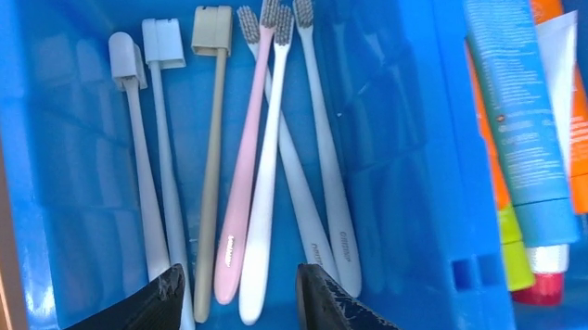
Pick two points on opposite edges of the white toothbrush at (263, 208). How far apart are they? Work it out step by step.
Real size ≈ 18.2 cm
Endpoints: (248, 325), (290, 9)
Size in pixels = √((290 - 248)² + (325 - 9)²) = 319 px
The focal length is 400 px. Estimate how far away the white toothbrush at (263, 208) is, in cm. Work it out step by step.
Distance from the camera = focal length · real size / size in pixels = 400 · 18.2 / 319 = 22.8 cm
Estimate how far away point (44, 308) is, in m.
0.13
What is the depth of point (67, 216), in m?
0.14
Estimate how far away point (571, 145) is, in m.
0.23
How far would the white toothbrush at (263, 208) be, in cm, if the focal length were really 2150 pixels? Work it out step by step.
Distance from the camera = focal length · real size / size in pixels = 2150 · 18.2 / 319 = 122.7 cm
